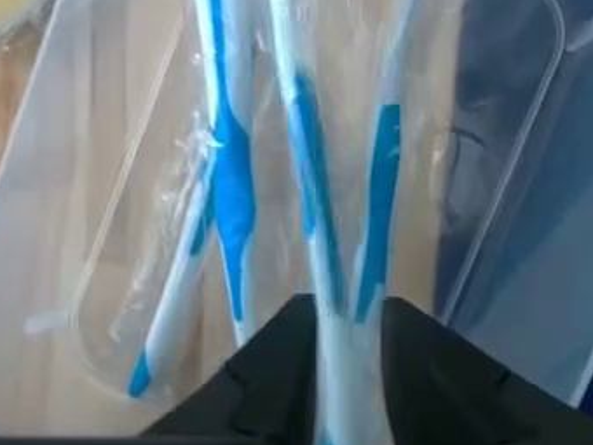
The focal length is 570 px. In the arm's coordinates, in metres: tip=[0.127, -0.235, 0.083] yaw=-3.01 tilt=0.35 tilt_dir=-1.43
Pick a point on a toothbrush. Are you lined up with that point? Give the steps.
Toothbrush: pixel (220, 23)
Going straight down, the gripper lands at: (324, 286)
Offset right in the image ≈ -0.032 m
Offset up in the image ≈ 0.084 m
Image right, in the arm's axes = (cos(yaw), sin(yaw)) = (cos(-3.01), sin(-3.01)) = (-0.991, -0.131)
Image up, in the arm's axes = (-sin(yaw), cos(yaw)) = (0.131, -0.991)
Move = offset right × image right + offset up × image up = -0.032 × (-0.991, -0.131) + 0.084 × (0.131, -0.991) = (0.043, -0.079) m
Goal = tip + move = (0.127, -0.235) + (0.043, -0.079) = (0.170, -0.314) m
Distance to move = √(0.043² + (-0.079)²) = 0.090 m
Lined up (within 0.02 m)? 0.090 ≥ 0.02, so no
